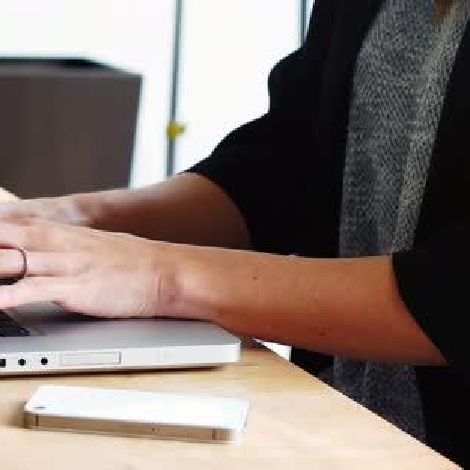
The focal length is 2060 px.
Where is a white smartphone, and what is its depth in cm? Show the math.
Position in the image: (137, 413)
Edge pixels: (26, 407), (246, 421)
Size in the image = √((246 − 26)² + (421 − 407)²) = 220 px
Physical size ≈ 11.4 cm
Depth = focal length × physical size / size in the image = 2060 × 11.4 / 220 = 106.7 cm
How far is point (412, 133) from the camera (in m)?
1.452
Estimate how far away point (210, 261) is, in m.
1.248
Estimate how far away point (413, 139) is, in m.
1.435
